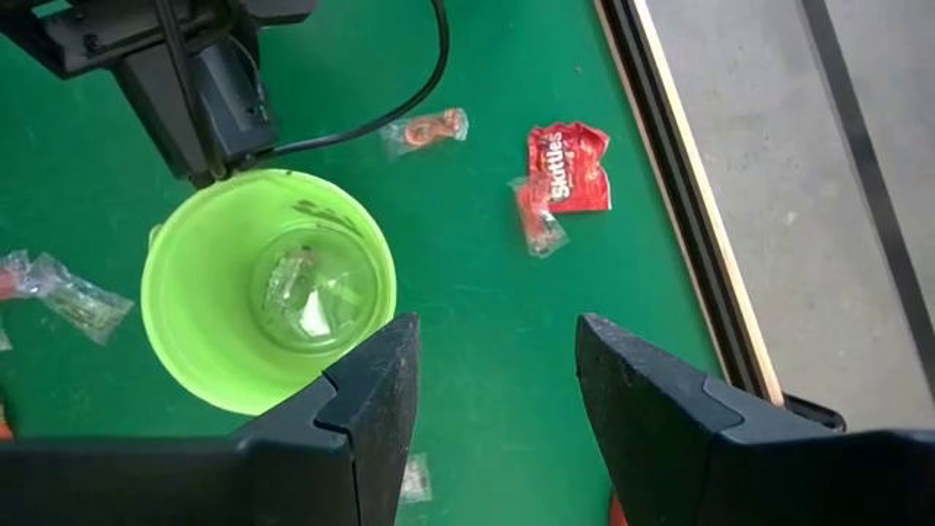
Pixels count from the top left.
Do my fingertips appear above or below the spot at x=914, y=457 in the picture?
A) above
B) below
A)
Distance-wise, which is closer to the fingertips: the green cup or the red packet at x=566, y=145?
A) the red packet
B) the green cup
B)
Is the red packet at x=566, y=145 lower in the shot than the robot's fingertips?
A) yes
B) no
B)
